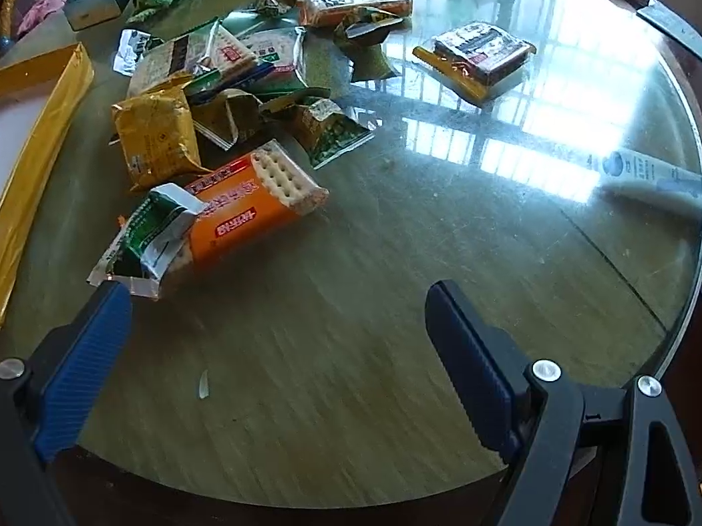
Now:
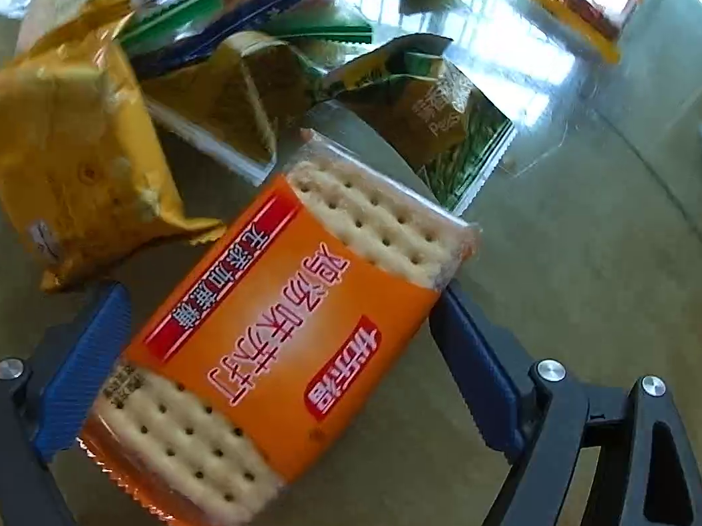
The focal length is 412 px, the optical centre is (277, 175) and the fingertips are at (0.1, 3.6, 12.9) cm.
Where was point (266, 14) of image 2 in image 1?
[248, 82]
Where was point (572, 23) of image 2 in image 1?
[453, 75]
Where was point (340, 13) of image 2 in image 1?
[296, 82]
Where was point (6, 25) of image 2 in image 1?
[120, 78]
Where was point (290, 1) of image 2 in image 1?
[260, 76]
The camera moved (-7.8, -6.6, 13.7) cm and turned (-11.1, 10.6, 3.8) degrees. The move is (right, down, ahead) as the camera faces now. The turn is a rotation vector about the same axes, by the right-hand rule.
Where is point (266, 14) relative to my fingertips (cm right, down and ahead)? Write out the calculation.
Match in image 1: (248, 82)
Lens distortion: small
With the camera's turn undone = (248, 82) rotated by (11.1, -10.6, -3.8) degrees = (155, -7)
Shift in x = 155 - 266 = -111 px
Pixels from centre = 155 - 277 = -122 px
Depth = (focal length · move right - pixels from centre · move ahead) / shift = (412 · (-7.8) - (-122) · 13.7) / (-111) = (-3213.6 - (-1671.4)) / (-111) = -1542.2 / (-111) = 13.9 cm
Right of the camera ≈ -0.4 cm
Down from the camera ≈ -5.8 cm
From the fingertips = (right, down, depth) - fingertips = (-0.4, -5.8, 13.9) - (0.1, 3.6, 12.9) = (-0.5, -9.4, 1.0) cm
Is that point where the fingertips would close? no
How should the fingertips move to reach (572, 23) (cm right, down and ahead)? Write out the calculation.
Match in image 1: (453, 75)
Lens distortion: too large to triangulate
Depth by eye ≈ 16.7 cm
Right of the camera ≈ 15.8 cm
Down from the camera ≈ -8.2 cm
From the fingertips = (right, down, depth) - fingertips = (15.8, -8.2, 16.7) - (0.1, 3.6, 12.9) = (15.7, -11.8, 3.8) cm
Is that point where the fingertips would close? no
